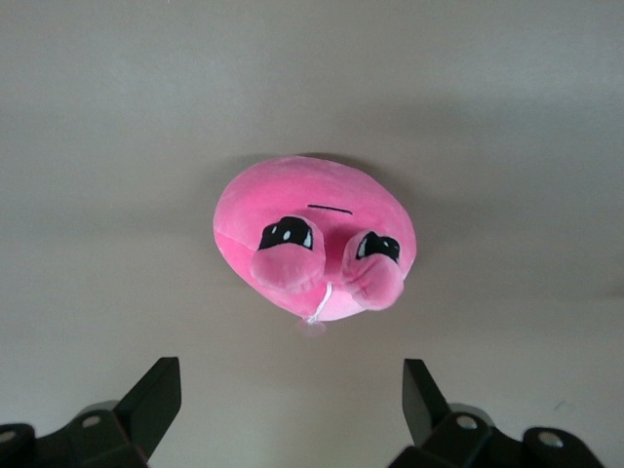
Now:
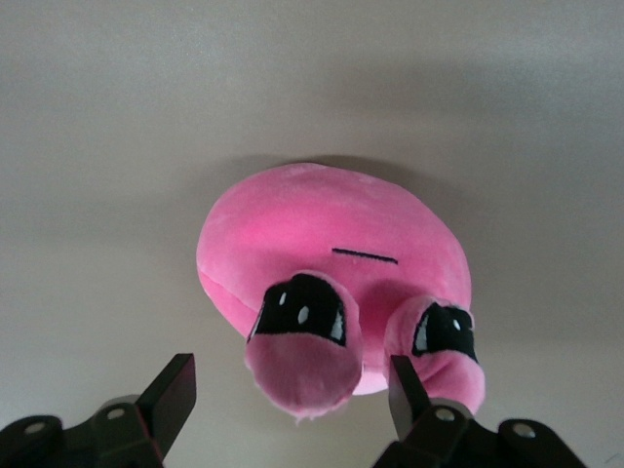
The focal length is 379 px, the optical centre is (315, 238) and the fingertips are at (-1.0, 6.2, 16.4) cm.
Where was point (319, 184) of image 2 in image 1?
[299, 166]
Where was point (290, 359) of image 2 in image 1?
[278, 257]
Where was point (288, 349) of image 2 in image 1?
[277, 252]
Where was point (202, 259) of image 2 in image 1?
[218, 223]
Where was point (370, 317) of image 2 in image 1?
[333, 247]
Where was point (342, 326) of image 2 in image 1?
[311, 240]
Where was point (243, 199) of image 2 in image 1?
[247, 179]
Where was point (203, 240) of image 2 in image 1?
[218, 210]
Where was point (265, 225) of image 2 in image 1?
[263, 193]
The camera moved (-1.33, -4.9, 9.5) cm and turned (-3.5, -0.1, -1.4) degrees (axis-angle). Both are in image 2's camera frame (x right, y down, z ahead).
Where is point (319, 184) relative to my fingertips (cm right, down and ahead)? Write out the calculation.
Same point in image 1: (299, 166)
Lens distortion: small
Without the rotation = (299, 166) rotated by (3.5, 0.1, 1.4) degrees = (302, 141)
Shift in y = 141 - 184 = -43 px
Pixels from centre = 141 - 238 = -97 px
Depth = (focal length * move down - pixels from centre * move ahead) / shift = (379 * (-4.9) - (-97) * 9.5) / (-43) = (-1857.1 - (-921.5)) / (-43) = -935.6 / (-43) = 21.8 cm
Right of the camera = (x - centre x) * depth / focal length = (319 - 315) * 21.8 / 379 = 0.2 cm
Down from the camera = (y - centre y) * depth / focal length = (184 - 238) * 21.8 / 379 = -3.1 cm
Offset = (right, down, depth) - fingertips = (0.2, -3.1, 21.8) - (-1.0, 6.2, 16.4) = (1.2, -9.3, 5.4) cm
Would closing now pinch that exact spot? no
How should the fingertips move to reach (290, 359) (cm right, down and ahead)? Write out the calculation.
Same point in image 1: (278, 257)
Lens distortion: small
Without the rotation = (278, 257) rotated by (3.5, 0.1, 1.4) degrees = (279, 233)
Shift in y = 233 - 359 = -126 px
Pixels from centre = 233 - 238 = -5 px
Depth = (focal length * move down - pixels from centre * move ahead) / shift = (379 * (-4.9) - (-5) * 9.5) / (-126) = (-1857.1 - (-47.5)) / (-126) = -1809.6 / (-126) = 14.4 cm
Right of the camera = (x - centre x) * depth / focal length = (290 - 315) * 14.4 / 379 = -0.9 cm
Down from the camera = (y - centre y) * depth / focal length = (359 - 238) * 14.4 / 379 = 4.6 cm
Offset = (right, down, depth) - fingertips = (-0.9, 4.6, 14.4) - (-1.0, 6.2, 16.4) = (0.1, -1.6, -2.0) cm
Would closing now pinch that exact spot? maybe
